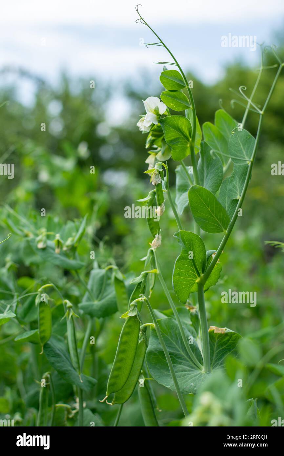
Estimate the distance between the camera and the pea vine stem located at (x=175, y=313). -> 471 millimetres
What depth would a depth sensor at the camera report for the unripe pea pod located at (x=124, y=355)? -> 464 millimetres
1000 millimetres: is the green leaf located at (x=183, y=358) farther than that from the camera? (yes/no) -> no
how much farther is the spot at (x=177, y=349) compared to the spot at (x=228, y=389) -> 164 millimetres
